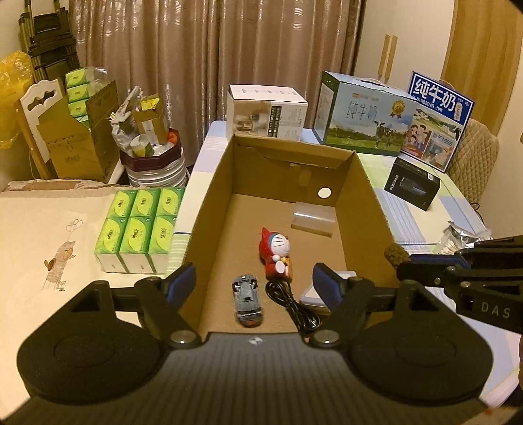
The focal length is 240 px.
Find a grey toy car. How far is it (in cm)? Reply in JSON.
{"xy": [247, 299], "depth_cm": 27.8}
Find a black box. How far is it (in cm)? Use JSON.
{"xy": [412, 185], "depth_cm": 47.3}
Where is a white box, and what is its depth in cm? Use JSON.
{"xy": [266, 113], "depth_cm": 53.8}
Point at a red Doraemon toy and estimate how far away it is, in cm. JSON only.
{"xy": [276, 250], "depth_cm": 32.4}
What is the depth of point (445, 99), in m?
0.510
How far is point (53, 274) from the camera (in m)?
0.538
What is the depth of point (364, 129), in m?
0.593
